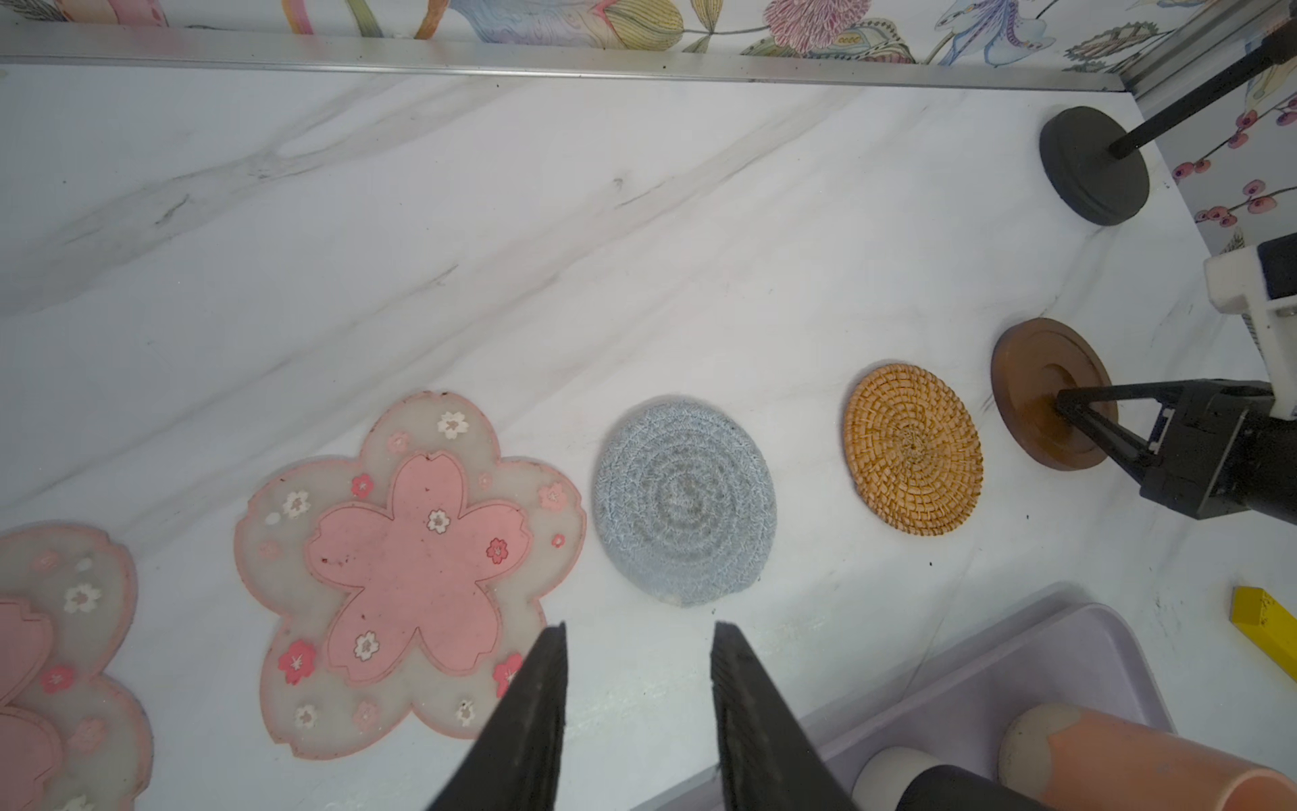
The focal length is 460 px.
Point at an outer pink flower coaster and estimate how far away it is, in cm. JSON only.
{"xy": [402, 550], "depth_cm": 21.7}
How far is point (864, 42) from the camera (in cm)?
40.1
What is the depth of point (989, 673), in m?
0.278
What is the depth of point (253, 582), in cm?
20.1
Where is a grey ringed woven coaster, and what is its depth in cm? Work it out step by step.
Pixel: (681, 480)
Edges: (597, 533), (768, 471)
Apparent span = sqrt((768 - 597)^2 + (533 - 471)^2) = 182 px
Real span: about 10.5 cm
Depth = focal length * real span / apparent span = 460 * 10.5 / 182 = 26.5 cm
